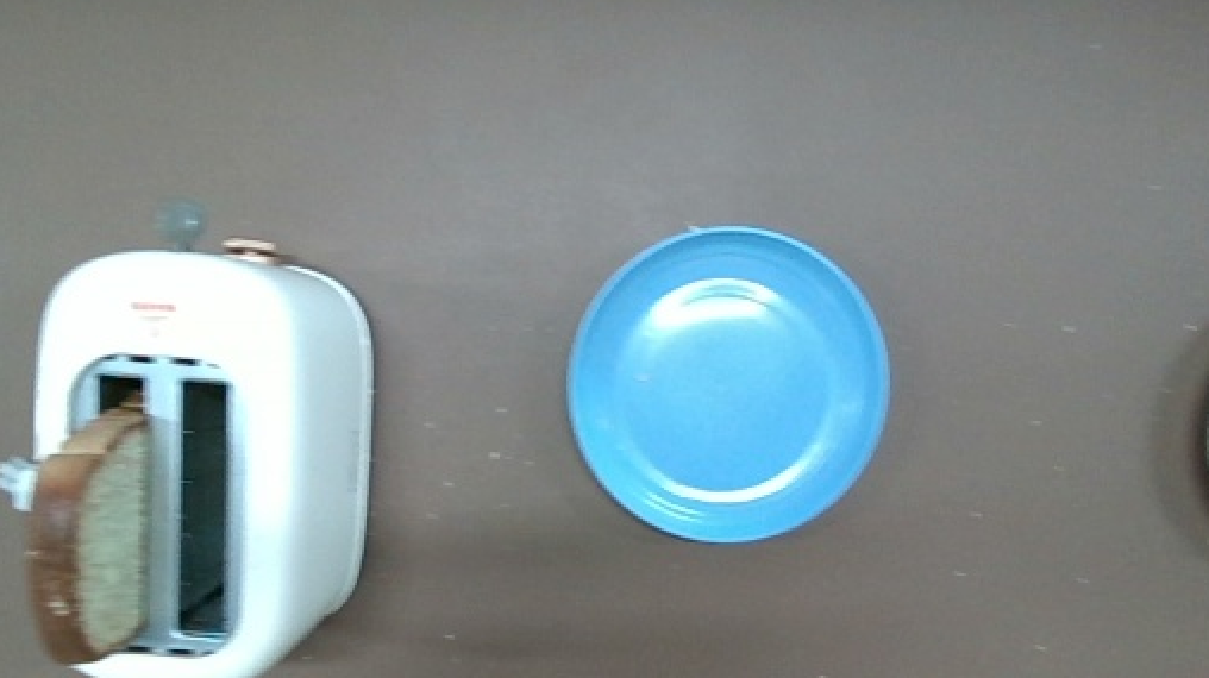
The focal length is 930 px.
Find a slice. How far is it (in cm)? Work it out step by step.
Position in the image: (89, 519)
Edge pixels: (85, 663), (90, 422)
Size in pixels = sqrt((90 - 85)**2 + (663 - 422)**2) = 241 px
Physical size ~ 10.8 cm
Depth = focal length * physical size / size in pixels = 930 * 10.8 / 241 = 41.7 cm
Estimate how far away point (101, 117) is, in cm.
58.5
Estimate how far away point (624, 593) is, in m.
0.621
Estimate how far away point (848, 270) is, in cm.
59.2
